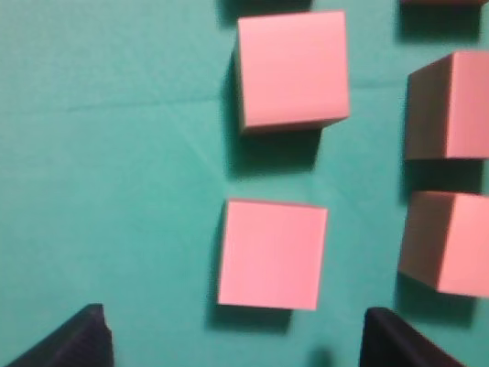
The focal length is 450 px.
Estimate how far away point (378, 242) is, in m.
0.166
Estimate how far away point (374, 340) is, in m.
0.108
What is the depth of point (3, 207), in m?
0.159
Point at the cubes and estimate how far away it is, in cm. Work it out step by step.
Pixel: (271, 253)
Endpoints: (267, 308), (276, 203)
Apparent span = sqrt((276 - 267)**2 + (308 - 203)**2) = 105 px
True span ~ 3.2 cm
Distance from the camera = focal length * true span / apparent span = 450 * 3.2 / 105 = 13.7 cm
